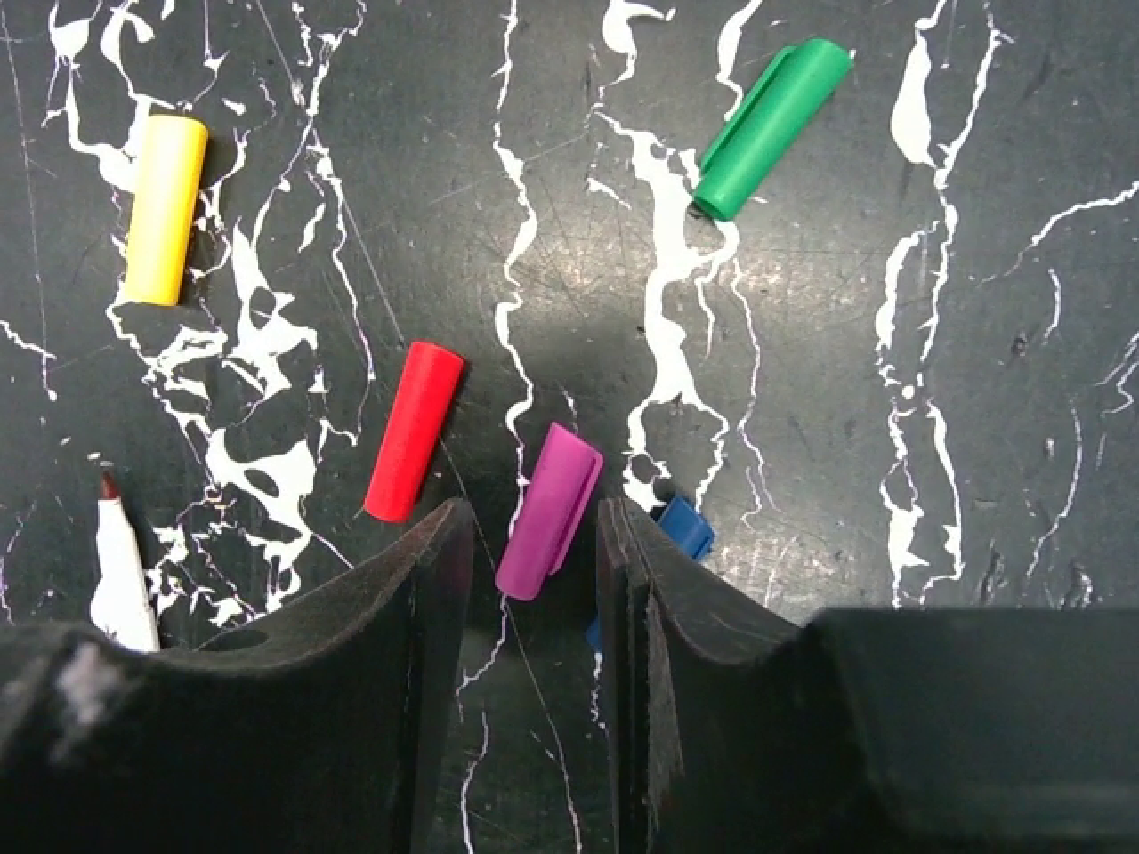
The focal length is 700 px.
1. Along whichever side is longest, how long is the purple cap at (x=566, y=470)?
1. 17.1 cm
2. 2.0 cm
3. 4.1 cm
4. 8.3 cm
3
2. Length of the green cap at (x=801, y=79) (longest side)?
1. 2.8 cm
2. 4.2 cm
2
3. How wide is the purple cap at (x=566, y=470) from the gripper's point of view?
1.4 cm
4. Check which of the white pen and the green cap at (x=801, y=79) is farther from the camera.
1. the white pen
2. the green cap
1
